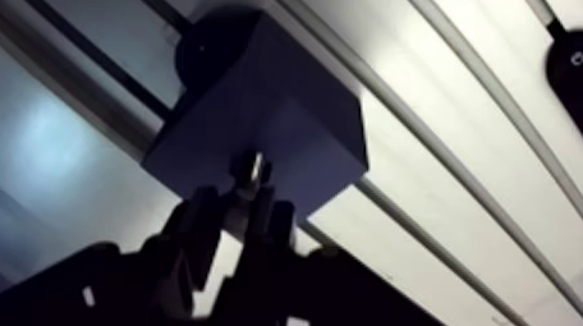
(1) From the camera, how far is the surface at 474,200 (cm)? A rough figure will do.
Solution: The surface at 474,200 has a depth from the camera of 30 cm.
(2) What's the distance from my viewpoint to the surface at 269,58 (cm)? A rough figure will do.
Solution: The estimated depth of the surface at 269,58 from the camera is 21 cm.
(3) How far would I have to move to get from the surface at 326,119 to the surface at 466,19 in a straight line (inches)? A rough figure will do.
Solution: The distance separating the surface at 326,119 and the surface at 466,19 is roughly 4 in.
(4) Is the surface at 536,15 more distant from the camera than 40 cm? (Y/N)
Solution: N
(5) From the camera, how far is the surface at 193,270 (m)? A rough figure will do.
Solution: Along the camera's viewing axis, the surface at 193,270 is 0.14 m out.
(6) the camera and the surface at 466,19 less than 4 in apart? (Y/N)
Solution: N
